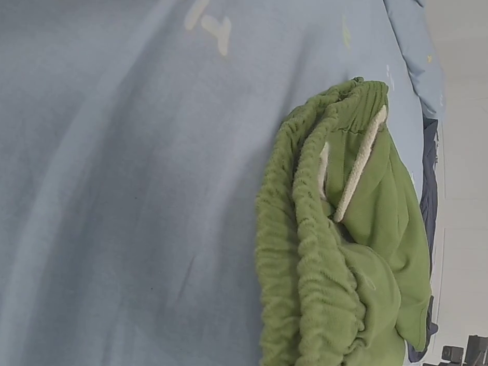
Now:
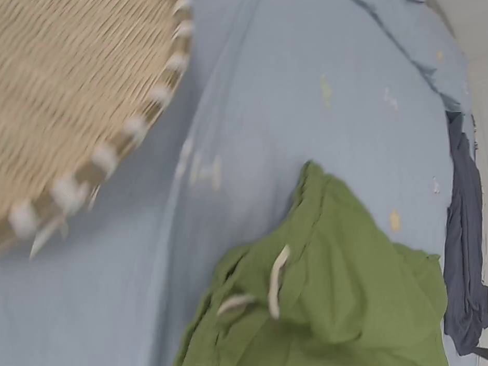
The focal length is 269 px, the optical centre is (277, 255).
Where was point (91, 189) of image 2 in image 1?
moved
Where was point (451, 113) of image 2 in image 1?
[428, 119]
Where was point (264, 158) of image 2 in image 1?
[283, 54]
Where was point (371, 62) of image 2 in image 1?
[378, 33]
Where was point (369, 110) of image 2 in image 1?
[375, 75]
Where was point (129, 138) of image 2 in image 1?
moved
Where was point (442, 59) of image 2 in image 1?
[429, 64]
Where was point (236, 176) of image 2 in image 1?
[248, 52]
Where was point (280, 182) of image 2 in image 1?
[298, 94]
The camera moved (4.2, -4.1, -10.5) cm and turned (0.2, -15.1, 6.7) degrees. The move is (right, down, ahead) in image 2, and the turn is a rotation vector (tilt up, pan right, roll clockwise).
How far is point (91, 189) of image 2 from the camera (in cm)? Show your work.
Same point in image 1: it moved, so can't triangulate
Estimated depth ≈ 10.5 cm
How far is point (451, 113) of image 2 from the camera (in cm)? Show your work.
Same point in image 1: (428, 119)
Lens distortion: too large to triangulate
Estimated depth ≈ 67.6 cm
